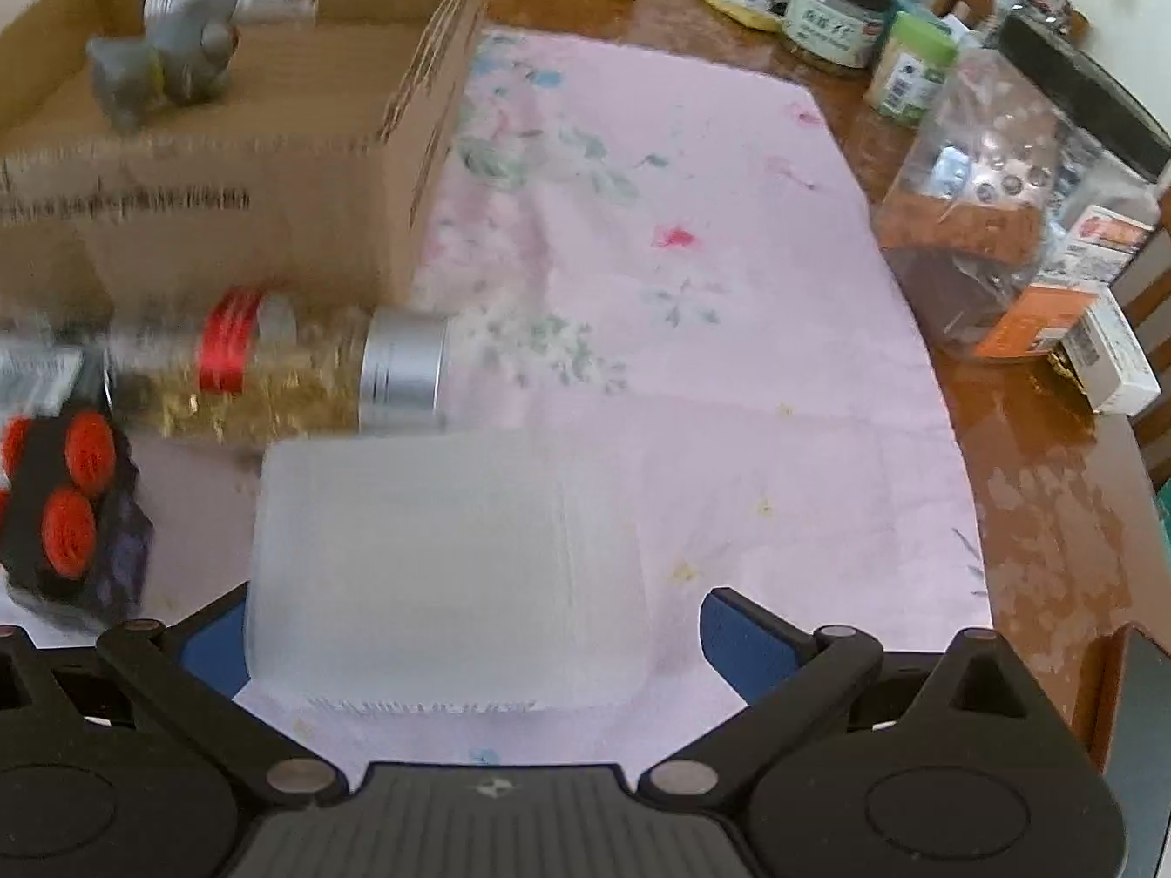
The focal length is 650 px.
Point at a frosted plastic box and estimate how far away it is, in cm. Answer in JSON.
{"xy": [447, 573], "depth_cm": 11.5}
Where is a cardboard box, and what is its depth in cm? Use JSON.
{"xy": [125, 225], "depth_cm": 15.5}
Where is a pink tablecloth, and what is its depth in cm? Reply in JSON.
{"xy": [691, 294], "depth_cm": 22.9}
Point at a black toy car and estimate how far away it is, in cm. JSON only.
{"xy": [64, 512], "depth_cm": 12.1}
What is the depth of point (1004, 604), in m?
0.173
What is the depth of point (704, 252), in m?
0.243
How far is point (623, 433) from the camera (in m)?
0.196
